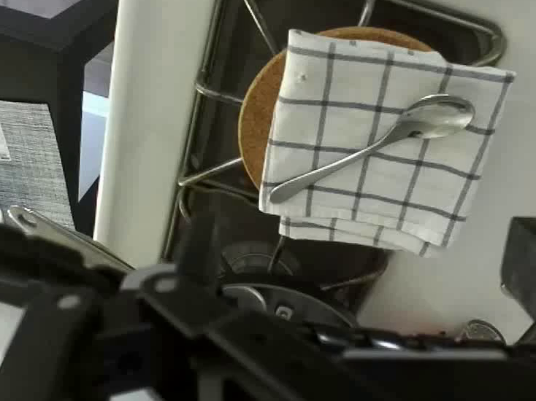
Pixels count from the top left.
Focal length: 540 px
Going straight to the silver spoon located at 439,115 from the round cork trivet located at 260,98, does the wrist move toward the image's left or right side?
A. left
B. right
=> B.
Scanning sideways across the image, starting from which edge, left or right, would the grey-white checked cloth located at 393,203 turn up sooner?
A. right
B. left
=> A.
